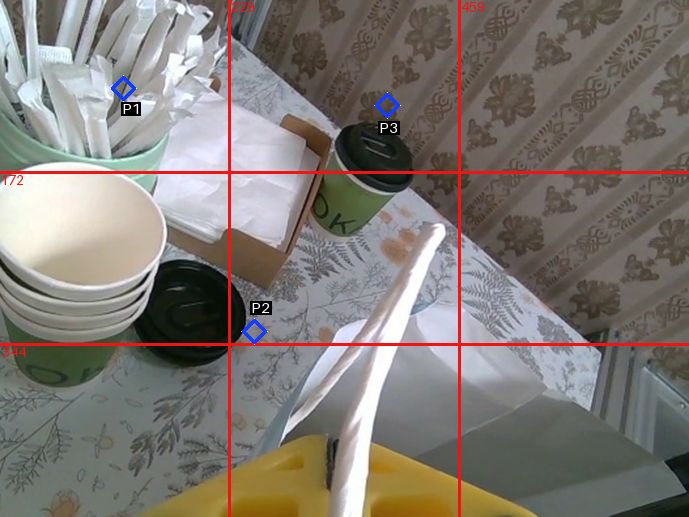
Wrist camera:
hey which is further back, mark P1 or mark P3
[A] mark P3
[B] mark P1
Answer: A
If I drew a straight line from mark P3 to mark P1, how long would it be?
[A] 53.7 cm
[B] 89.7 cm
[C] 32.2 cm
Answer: A
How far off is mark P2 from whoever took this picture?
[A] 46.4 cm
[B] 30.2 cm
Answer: A
